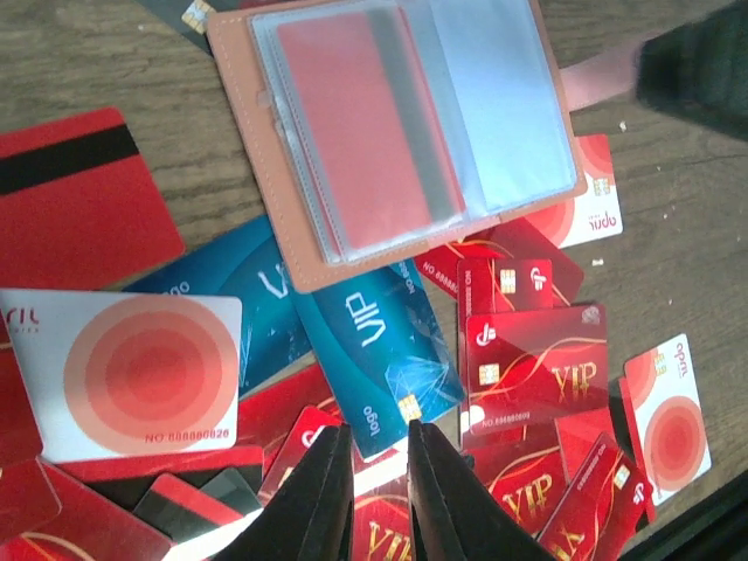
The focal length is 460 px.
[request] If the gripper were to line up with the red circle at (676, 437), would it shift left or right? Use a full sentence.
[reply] The lateral correction needed for the red circle at (676, 437) is to the right.
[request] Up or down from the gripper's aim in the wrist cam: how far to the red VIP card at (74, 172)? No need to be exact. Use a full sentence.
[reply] On the wrist cam picture, the red VIP card at (74, 172) is away from where the fingers aim, vertically, by 43mm up.
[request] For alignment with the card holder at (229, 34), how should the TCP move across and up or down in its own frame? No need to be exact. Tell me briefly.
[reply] The gripper should go 54mm to the left and 84mm up.
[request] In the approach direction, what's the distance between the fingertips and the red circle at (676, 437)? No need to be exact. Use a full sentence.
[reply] The along-axis distance from the fingertips to the red circle at (676, 437) works out to 128mm.
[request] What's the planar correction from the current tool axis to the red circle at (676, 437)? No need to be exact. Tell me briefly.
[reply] Move the gripper 171mm to the right and 119mm down.
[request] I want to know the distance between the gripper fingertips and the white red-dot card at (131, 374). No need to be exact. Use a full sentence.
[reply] The white red-dot card at (131, 374) sits 101mm from the gripper's fingertips.
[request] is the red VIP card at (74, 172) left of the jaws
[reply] yep
